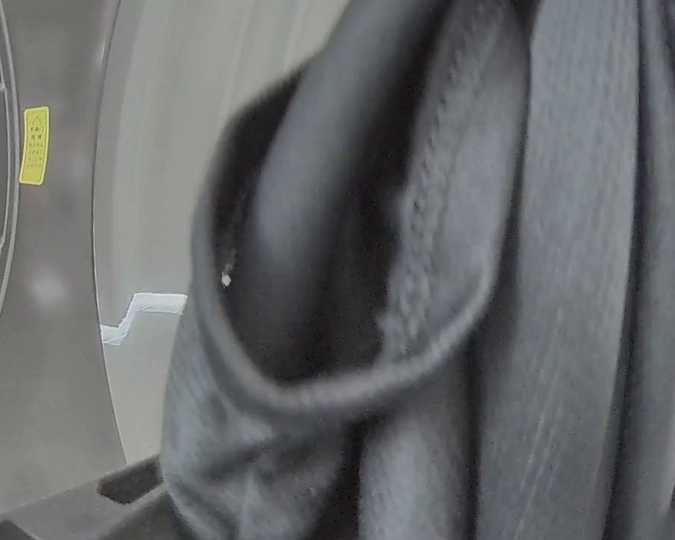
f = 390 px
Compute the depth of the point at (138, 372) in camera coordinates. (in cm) 77.6 centimeters
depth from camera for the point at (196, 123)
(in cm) 86.2 centimeters
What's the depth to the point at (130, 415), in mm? 671 millimeters
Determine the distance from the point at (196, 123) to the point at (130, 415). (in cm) 60.2 centimeters
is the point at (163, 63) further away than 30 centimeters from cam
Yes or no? yes
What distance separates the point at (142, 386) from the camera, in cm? 74.5 centimeters
